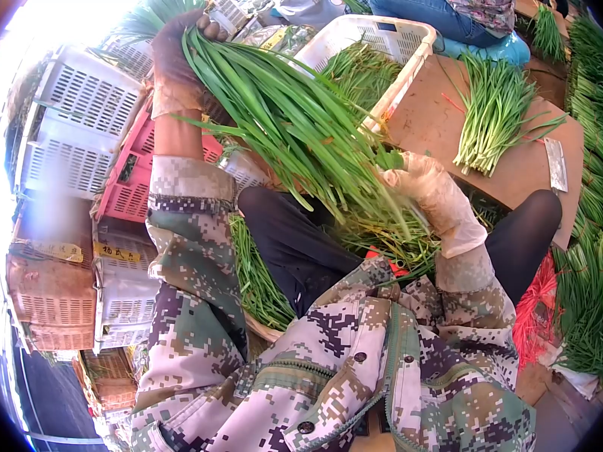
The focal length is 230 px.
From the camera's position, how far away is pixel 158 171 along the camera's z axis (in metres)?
0.23

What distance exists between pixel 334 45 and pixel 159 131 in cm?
92.7

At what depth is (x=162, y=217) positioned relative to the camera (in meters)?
0.23

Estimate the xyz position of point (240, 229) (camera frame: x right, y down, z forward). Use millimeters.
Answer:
(-211, 12, 787)

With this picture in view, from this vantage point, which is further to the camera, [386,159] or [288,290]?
[288,290]

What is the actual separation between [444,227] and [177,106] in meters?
0.35

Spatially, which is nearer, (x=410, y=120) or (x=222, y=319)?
(x=222, y=319)

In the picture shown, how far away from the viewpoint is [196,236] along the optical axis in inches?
10.30

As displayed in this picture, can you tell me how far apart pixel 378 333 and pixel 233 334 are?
17.9cm

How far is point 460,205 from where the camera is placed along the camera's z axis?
9.00 inches

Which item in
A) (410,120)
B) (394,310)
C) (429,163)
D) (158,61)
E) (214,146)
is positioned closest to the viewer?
(158,61)

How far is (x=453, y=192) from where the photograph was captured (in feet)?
0.75

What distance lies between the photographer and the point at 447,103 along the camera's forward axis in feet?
1.59

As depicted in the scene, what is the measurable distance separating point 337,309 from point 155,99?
1.187 ft

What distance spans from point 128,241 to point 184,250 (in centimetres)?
78.0

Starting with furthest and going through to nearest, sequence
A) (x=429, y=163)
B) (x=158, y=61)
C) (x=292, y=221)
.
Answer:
(x=292, y=221) > (x=429, y=163) > (x=158, y=61)

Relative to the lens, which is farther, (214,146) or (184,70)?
(214,146)

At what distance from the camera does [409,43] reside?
2.046ft

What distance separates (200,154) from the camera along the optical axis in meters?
0.26

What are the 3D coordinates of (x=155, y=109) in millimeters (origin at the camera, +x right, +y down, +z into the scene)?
(-168, -132, 201)

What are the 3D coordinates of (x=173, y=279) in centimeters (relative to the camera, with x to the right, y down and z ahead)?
(-13.7, 5.9, 21.7)

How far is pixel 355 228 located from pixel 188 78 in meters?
0.56

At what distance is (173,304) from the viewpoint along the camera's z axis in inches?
7.94
